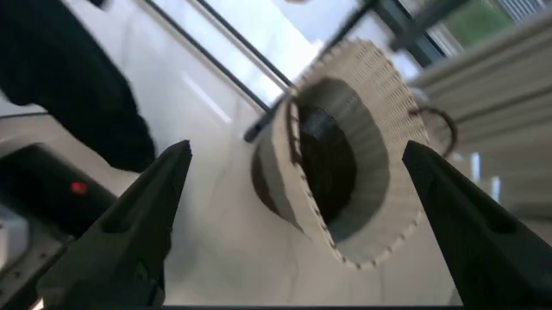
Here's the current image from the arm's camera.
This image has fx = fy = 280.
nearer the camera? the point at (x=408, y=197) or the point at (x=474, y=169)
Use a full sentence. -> For the point at (x=408, y=197) versus the point at (x=474, y=169), closer to the camera is the point at (x=408, y=197).
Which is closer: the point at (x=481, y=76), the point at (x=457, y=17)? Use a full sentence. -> Comparing how far the point at (x=481, y=76) and the point at (x=457, y=17) are from the camera, the nearer is the point at (x=481, y=76).
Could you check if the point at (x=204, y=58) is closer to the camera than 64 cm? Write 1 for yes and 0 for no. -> 0
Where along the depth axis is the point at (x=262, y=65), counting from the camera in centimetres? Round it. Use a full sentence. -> The camera sees the point at (x=262, y=65) at a depth of 105 cm.
